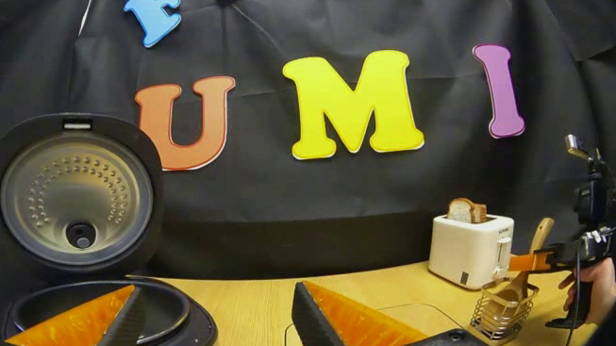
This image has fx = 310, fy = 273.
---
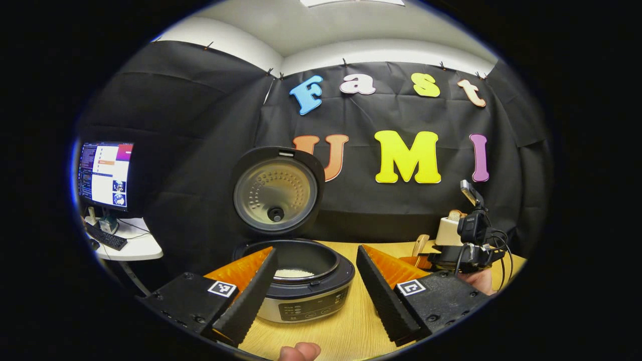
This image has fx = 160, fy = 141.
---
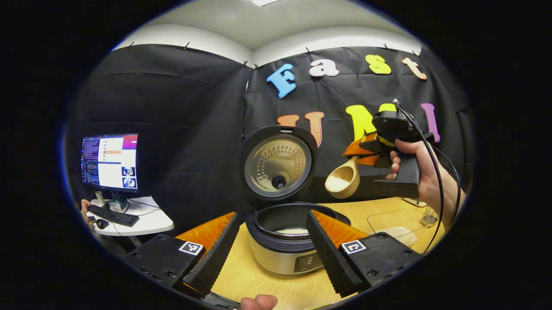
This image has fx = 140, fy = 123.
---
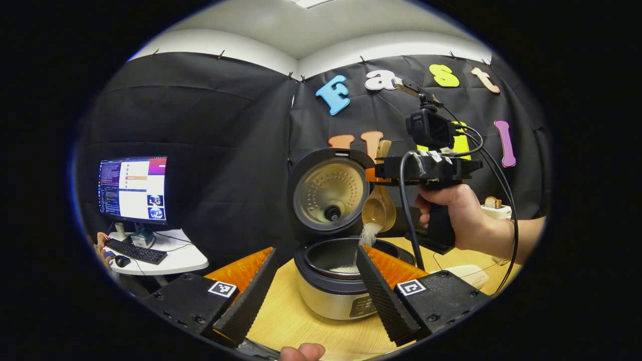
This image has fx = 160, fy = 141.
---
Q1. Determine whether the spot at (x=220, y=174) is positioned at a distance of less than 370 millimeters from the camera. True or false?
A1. False

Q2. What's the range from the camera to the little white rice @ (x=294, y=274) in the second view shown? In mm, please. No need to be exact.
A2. Looking through the camera, the little white rice @ (x=294, y=274) in the second view shown is about 305 millimeters away.

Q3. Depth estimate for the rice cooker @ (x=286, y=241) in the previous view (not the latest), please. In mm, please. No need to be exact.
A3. The rice cooker @ (x=286, y=241) in the previous view (not the latest) appears at a camera distance of 200 millimeters.

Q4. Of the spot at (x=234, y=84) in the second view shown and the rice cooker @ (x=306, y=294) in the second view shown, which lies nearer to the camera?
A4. Looking at the spot at (x=234, y=84) in the second view shown and the rice cooker @ (x=306, y=294) in the second view shown, what sits nearer the lens is the rice cooker @ (x=306, y=294) in the second view shown.

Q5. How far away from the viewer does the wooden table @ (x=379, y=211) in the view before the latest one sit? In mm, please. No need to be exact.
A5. From where the picture was taken, the wooden table @ (x=379, y=211) in the view before the latest one is about 449 millimeters away.

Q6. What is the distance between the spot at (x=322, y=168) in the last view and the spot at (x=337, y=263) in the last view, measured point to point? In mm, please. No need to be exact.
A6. The direct distance between the spot at (x=322, y=168) in the last view and the spot at (x=337, y=263) in the last view works out to 255 millimeters.

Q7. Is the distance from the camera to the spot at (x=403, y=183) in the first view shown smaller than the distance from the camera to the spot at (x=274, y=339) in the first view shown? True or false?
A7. False

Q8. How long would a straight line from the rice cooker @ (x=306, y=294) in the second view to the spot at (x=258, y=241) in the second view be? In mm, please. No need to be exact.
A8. The Euclidean distance from the rice cooker @ (x=306, y=294) in the second view to the spot at (x=258, y=241) in the second view measures 195 millimeters.

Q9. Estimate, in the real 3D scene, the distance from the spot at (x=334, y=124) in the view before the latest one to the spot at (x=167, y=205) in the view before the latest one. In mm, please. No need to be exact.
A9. The vector from the spot at (x=334, y=124) in the view before the latest one to the spot at (x=167, y=205) in the view before the latest one has a length of 1179 millimeters.

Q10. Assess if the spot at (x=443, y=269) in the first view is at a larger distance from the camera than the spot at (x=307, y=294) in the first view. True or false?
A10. True

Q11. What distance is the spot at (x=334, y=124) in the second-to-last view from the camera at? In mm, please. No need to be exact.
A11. Measured from the camera, the spot at (x=334, y=124) in the second-to-last view is 712 millimeters away.

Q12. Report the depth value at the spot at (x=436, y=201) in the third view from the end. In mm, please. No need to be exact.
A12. The z-distance from the camera to the spot at (x=436, y=201) in the third view from the end is 595 millimeters.

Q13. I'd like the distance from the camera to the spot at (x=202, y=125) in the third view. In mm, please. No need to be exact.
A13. From where the picture was taken, the spot at (x=202, y=125) in the third view is about 784 millimeters away.

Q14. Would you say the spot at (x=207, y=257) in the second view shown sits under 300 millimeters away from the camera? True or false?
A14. False

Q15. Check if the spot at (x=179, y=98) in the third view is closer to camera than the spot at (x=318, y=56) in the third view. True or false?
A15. True

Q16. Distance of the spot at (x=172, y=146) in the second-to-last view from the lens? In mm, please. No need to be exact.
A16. The spot at (x=172, y=146) in the second-to-last view is at a depth of 671 millimeters.

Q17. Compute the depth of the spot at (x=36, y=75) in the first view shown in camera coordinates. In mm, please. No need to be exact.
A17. The camera is separated from the spot at (x=36, y=75) in the first view shown by 591 millimeters.

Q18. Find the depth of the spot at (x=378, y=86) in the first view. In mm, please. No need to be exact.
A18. Along the camera's viewing axis, the spot at (x=378, y=86) in the first view is 691 millimeters out.

